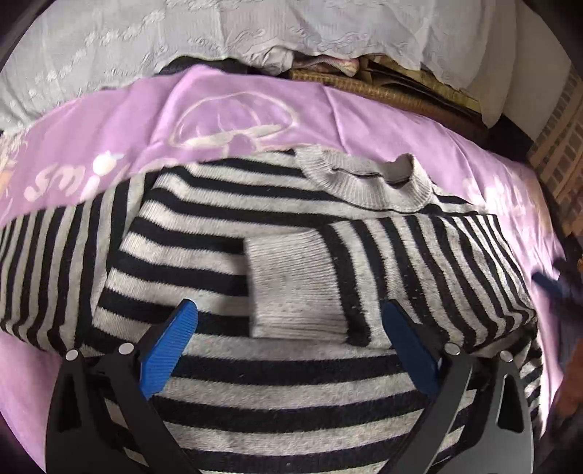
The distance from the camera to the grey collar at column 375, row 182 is 21.3 cm.
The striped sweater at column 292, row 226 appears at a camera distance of 17.1 cm.
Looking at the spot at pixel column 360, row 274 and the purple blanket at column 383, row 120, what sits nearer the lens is the spot at pixel column 360, row 274.
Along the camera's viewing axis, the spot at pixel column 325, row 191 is 19.7 cm out.
